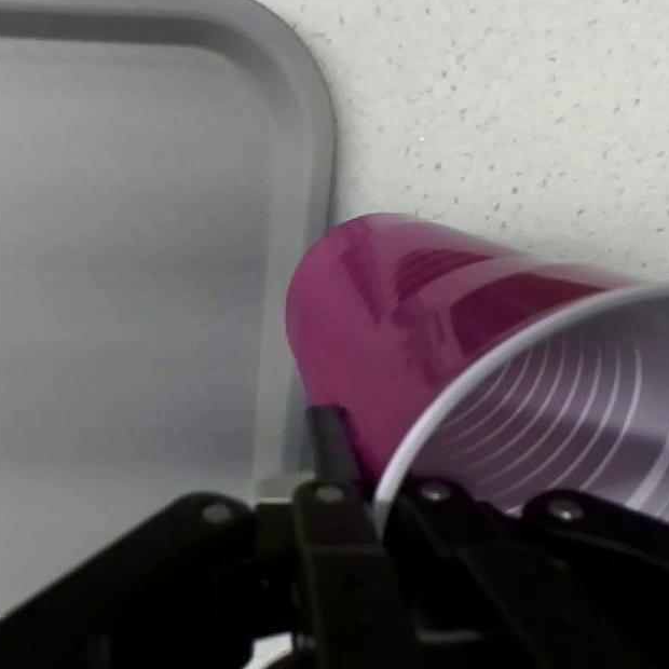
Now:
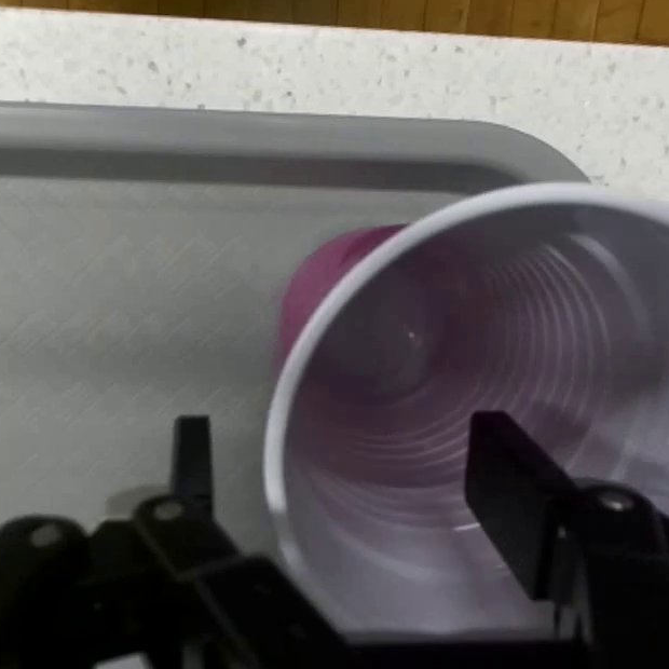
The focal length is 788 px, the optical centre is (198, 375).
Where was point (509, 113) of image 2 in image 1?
out of view
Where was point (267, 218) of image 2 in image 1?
[44, 68]
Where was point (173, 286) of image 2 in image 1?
out of view
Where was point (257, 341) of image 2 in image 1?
[46, 174]
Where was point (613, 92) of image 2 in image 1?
out of view
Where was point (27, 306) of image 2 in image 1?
out of view
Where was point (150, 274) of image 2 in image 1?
out of view
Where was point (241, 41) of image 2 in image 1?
out of view
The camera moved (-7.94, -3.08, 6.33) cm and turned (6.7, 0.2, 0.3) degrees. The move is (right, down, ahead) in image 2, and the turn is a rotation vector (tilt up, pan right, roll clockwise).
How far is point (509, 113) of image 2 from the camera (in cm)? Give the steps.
Same point in image 1: out of view, so can't triangulate
Depth ≈ 23.9 cm
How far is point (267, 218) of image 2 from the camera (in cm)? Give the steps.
Same point in image 1: (44, 68)
Lens distortion: small
Corrected for the turn = (44, 68) rotated by (-6.7, -0.2, -0.3) degrees = (46, 171)
Parallax in x = 46 - 267 = -221 px
Pixels from centre = 46 - 198 = -152 px
Depth = (focal length * move right - pixels from centre * move ahead) / parallax = (788 * (-7.94) - (-152) * 6.33) / (-221) = (-6256.72 - (-962.16)) / (-221) = -5294.56 / (-221) = 24.0 cm
